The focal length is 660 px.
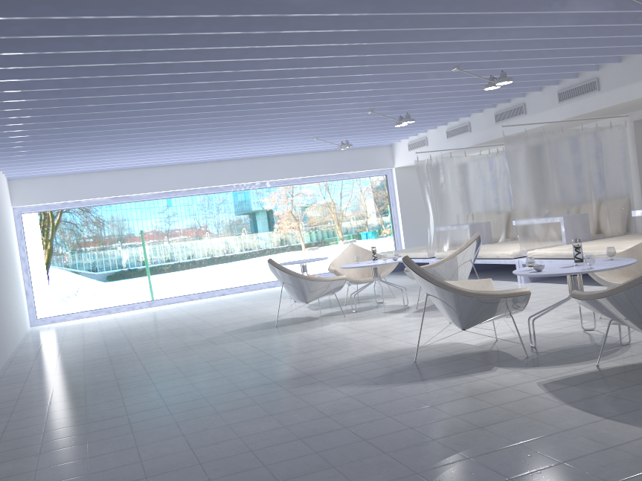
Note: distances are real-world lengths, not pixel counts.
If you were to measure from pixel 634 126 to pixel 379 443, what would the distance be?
7.36 meters

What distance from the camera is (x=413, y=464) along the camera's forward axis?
108 inches

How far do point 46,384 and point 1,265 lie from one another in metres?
3.14

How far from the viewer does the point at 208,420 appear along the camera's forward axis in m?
3.86

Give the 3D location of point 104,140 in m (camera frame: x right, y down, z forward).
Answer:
(-2.71, -1.26, 8.31)

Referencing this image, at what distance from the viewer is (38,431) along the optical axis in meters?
4.13

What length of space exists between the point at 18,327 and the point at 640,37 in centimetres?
847

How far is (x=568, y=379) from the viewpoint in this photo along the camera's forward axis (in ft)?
12.1

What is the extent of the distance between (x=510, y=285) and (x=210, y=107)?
4.21 meters

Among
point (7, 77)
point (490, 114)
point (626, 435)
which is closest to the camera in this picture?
point (626, 435)

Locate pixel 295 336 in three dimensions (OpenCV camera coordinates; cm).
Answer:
(-25, 94, 646)

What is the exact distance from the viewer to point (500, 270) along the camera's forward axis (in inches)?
395

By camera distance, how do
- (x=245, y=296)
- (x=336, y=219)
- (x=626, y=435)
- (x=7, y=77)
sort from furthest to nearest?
(x=336, y=219)
(x=245, y=296)
(x=7, y=77)
(x=626, y=435)

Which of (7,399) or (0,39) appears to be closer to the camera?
(0,39)

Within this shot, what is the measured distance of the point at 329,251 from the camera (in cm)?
1460

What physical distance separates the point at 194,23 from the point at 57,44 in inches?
37.3

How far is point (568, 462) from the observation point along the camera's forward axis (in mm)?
2562

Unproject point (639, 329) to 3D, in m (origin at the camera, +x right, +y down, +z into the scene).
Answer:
(1.74, 0.49, 3.57)

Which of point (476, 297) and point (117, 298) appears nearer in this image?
point (476, 297)

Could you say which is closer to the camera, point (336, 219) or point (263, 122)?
point (263, 122)

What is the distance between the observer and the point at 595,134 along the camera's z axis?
868 centimetres

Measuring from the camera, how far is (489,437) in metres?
2.95

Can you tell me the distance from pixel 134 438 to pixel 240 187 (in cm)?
886
